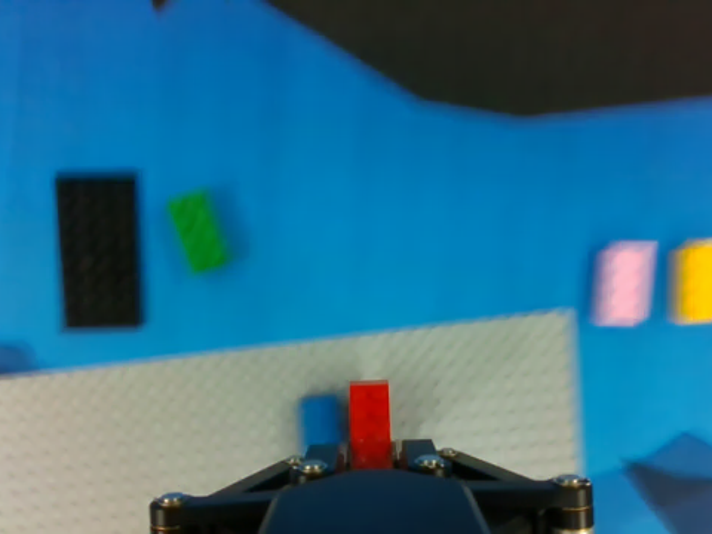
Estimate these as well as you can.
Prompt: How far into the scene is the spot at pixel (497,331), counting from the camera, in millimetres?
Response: 290 millimetres

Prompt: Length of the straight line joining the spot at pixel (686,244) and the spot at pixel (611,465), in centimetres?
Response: 10.3 centimetres

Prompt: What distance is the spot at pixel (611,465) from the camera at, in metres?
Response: 0.297 metres

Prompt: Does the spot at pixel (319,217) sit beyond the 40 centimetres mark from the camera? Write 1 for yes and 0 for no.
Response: 0

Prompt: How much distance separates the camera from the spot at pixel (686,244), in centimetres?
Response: 28.8 centimetres

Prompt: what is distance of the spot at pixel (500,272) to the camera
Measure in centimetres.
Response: 28.9 centimetres

